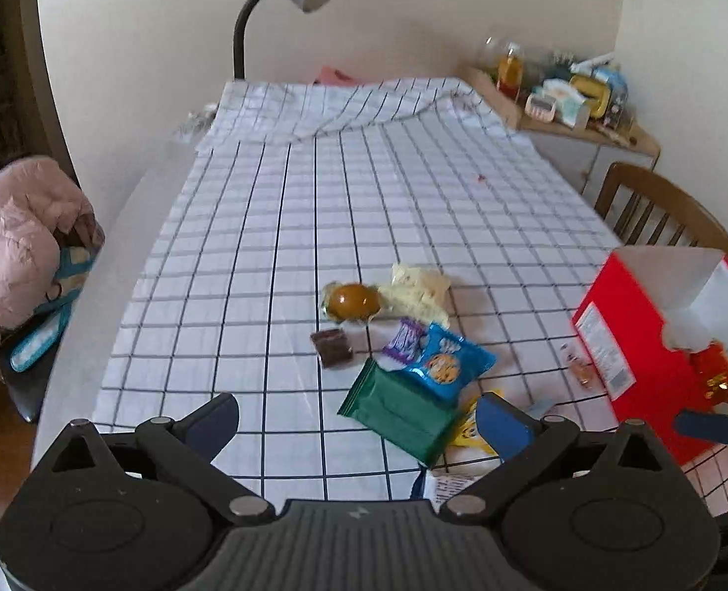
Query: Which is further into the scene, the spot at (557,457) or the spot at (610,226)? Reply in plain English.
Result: The spot at (610,226) sits farther back.
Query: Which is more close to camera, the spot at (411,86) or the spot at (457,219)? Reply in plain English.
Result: I'd say the spot at (457,219).
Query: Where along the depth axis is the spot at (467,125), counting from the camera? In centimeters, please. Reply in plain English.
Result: 77.6cm.
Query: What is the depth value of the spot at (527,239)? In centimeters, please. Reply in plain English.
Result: I'd estimate 48.4cm.
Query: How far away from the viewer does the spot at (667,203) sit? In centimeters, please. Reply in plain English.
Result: Estimated at 70.4cm.
